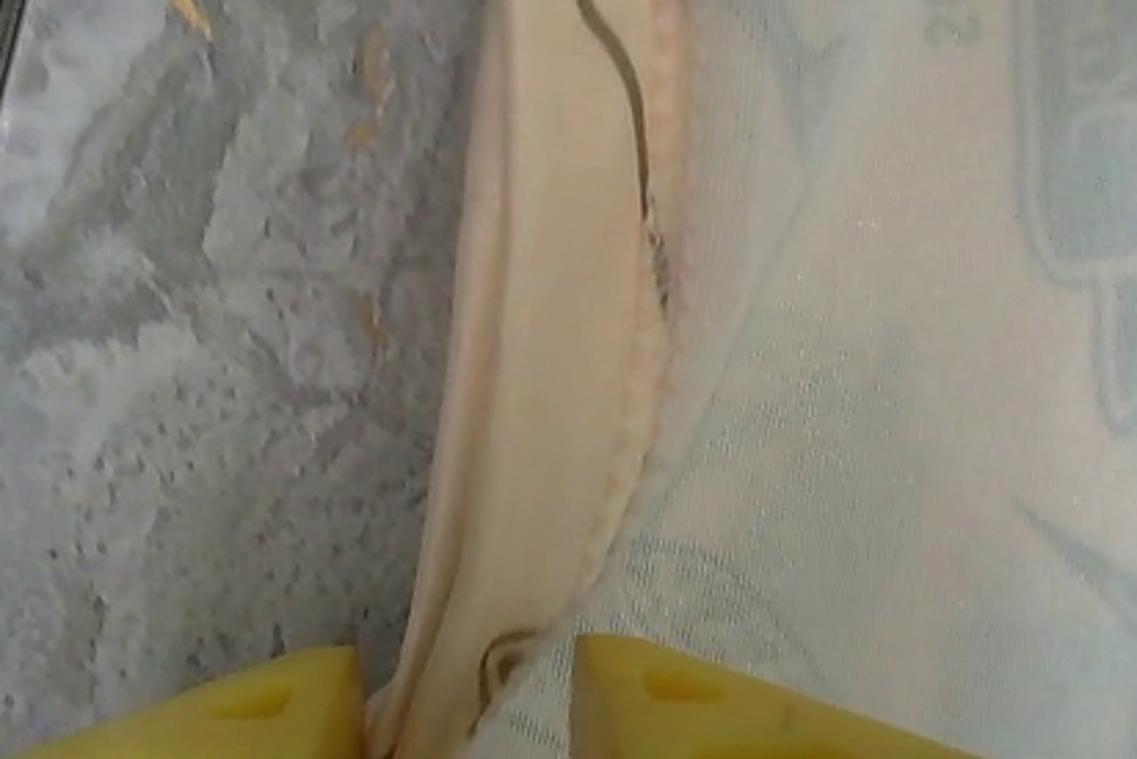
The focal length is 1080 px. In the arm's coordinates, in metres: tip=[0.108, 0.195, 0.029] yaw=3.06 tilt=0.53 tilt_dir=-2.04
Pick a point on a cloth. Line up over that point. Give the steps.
Cloth: at (986, 478)
Going straight down, the gripper lands at: (471, 693)
Offset right in the image ~ 0.063 m
Offset up in the image ~ 0.014 m
Image right, in the arm's axes = (cos(yaw), sin(yaw)) = (cos(3.06), sin(3.06)) = (-0.997, 0.082)
Image up, in the arm's axes = (-sin(yaw), cos(yaw)) = (-0.082, -0.997)
Move = offset right * image right + offset up * image up = 0.063 * (-0.997, 0.082) + 0.014 * (-0.082, -0.997) = (-0.064, -0.009) m
New position = tip + move = (0.108, 0.195) + (-0.064, -0.009) = (0.044, 0.186) m
Length of the move = sqrt((-0.064)**2 + (-0.009)**2) = 0.065 m
Lined up already (within 0.02 m)? 0.065 >= 0.02, so no
